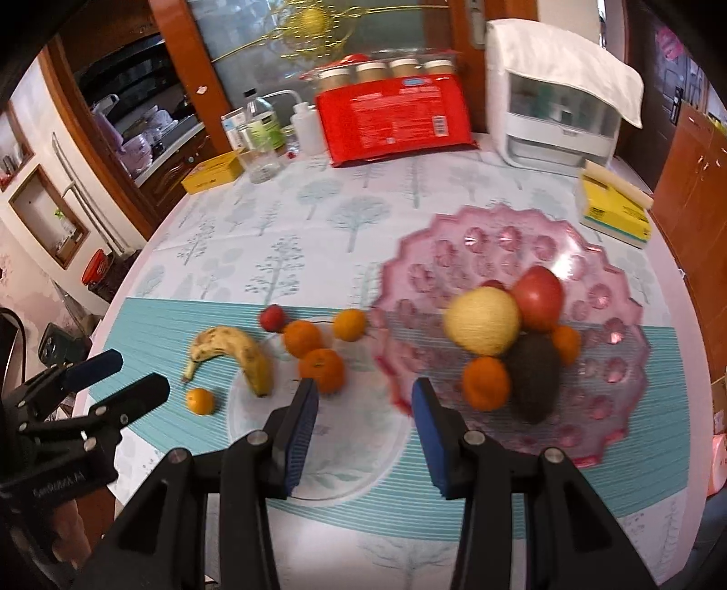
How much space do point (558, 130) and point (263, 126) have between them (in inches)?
24.21

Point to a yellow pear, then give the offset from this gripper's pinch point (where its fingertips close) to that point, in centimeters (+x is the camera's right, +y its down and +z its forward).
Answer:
(482, 322), offset (9.1, -2.9, 7.5)

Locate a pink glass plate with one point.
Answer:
(459, 218)

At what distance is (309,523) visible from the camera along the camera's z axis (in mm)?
200

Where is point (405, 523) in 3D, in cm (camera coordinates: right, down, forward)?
(3.6, 18.5, 19.0)

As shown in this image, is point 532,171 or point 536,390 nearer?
point 536,390

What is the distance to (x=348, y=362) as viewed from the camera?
11.12 inches

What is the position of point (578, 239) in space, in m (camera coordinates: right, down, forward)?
(0.238, -0.082, 0.234)

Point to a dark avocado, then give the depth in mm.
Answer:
[534, 377], 185 mm

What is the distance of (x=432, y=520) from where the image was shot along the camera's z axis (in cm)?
18.7

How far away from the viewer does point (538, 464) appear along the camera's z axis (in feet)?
0.199

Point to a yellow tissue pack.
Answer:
[614,208]

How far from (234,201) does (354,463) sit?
1.780 feet

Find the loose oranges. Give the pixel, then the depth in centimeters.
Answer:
(321,370), 24.5 centimeters

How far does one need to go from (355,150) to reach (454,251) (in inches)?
12.24

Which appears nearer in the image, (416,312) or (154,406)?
(154,406)

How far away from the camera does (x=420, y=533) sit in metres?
0.182

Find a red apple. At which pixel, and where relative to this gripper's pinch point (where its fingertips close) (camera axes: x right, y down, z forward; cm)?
(539, 292), offset (15.5, -5.4, 8.3)

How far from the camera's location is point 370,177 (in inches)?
17.96

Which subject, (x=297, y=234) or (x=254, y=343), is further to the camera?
(x=297, y=234)

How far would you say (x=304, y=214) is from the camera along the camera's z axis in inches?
16.87

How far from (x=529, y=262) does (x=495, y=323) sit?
0.425 feet

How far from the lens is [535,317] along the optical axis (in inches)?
8.44
